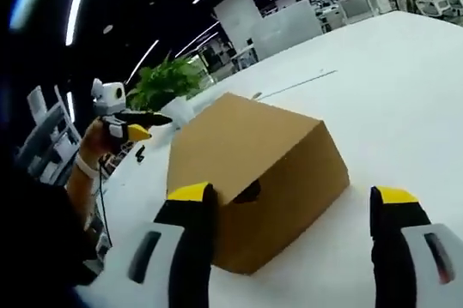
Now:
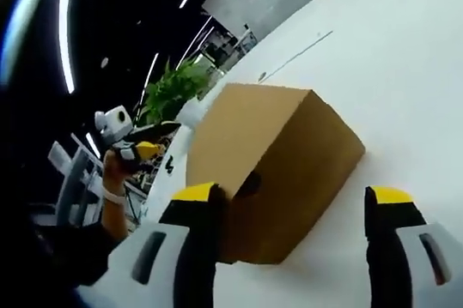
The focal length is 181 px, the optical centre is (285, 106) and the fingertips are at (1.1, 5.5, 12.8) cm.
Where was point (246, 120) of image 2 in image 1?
[250, 133]
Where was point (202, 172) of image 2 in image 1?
[190, 172]
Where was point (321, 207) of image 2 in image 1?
[303, 225]
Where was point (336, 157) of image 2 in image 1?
[327, 183]
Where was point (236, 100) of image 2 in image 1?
[237, 112]
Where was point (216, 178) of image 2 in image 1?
[210, 179]
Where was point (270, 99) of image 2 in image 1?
[276, 118]
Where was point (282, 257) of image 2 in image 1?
[255, 268]
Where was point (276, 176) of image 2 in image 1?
[274, 188]
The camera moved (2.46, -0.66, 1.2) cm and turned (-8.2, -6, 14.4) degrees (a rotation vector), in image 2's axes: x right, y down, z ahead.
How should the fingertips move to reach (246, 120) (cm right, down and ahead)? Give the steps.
In image 1: (250, 133)
Lens distortion: small
Without the rotation = (250, 133) rotated by (8.2, 6, -14.4) degrees = (274, 112)
Shift in x = 274 - 246 = 28 px
Pixels from centre = 274 - 285 = -11 px
Depth = (focal length · move right - pixels from centre · move ahead) / shift = (181 · 2.46 - (-11) · 1.2) / 28 = (445.26 - (-13.2)) / 28 = 458.46 / 28 = 16.4 cm
Right of the camera = (x - centre x) · depth / focal length = (246 - 285) · 16.4 / 181 = -3.5 cm
Down from the camera = (y - centre y) · depth / focal length = (120 - 106) · 16.4 / 181 = 1.3 cm
From the fingertips = (right, down, depth) - fingertips = (-3.5, 1.3, 16.4) - (1.1, 5.5, 12.8) = (-4.6, -4.2, 3.6) cm
Would closing now pinch that exact spot? no
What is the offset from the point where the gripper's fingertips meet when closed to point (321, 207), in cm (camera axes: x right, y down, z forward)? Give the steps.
In image 1: (303, 225)
Lens distortion: too large to triangulate
Depth by eye ≈ 14.5 cm
Right of the camera ≈ 3.3 cm
Down from the camera ≈ 9.2 cm
From the fingertips = (right, down, depth) - fingertips = (3.3, 9.2, 14.5) - (1.1, 5.5, 12.8) = (2.2, 3.7, 1.7) cm
Would closing now pinch that exact spot? no
